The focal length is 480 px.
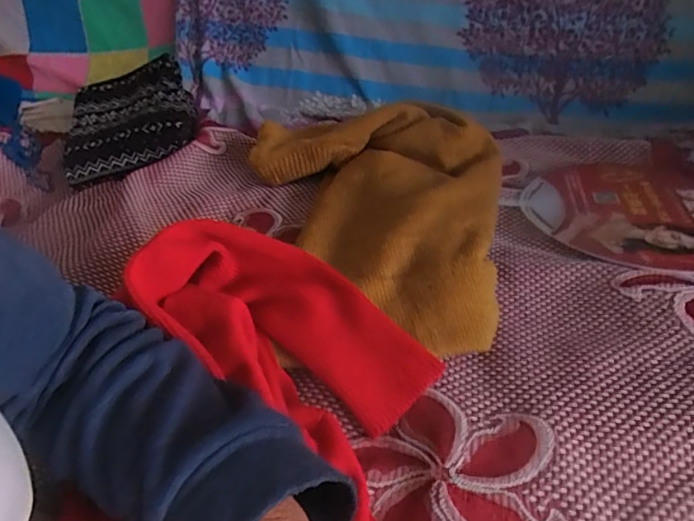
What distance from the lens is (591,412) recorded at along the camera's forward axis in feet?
1.098

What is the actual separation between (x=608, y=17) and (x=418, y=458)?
30.13 inches

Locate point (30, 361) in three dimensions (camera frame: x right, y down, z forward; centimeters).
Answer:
(-16.7, 5.3, 25.0)

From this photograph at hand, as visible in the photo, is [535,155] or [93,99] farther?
[93,99]

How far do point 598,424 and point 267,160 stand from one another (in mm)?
438

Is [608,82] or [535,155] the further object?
[608,82]

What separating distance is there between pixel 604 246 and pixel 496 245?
4.05 inches

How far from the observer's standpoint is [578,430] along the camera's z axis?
0.326 m

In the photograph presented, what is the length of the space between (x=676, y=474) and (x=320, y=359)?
247mm

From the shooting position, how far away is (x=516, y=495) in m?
0.302

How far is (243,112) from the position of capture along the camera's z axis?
779mm

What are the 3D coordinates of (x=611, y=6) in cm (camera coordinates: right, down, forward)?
(41.8, -40.3, 75.3)

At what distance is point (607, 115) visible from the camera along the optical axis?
0.771 meters

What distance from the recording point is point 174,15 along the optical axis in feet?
2.818

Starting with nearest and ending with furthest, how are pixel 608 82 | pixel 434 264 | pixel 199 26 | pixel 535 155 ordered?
pixel 434 264
pixel 535 155
pixel 608 82
pixel 199 26

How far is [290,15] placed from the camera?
31.44 inches

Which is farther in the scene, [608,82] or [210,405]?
[608,82]

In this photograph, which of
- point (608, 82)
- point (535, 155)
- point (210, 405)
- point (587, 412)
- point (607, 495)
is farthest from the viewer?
point (608, 82)

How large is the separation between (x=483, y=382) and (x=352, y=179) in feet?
0.901

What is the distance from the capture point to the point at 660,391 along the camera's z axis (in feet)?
1.139

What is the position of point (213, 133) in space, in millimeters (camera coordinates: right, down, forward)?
(-192, -182, 683)

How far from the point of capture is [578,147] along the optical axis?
2.188 feet

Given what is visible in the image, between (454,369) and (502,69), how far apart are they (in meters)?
0.612
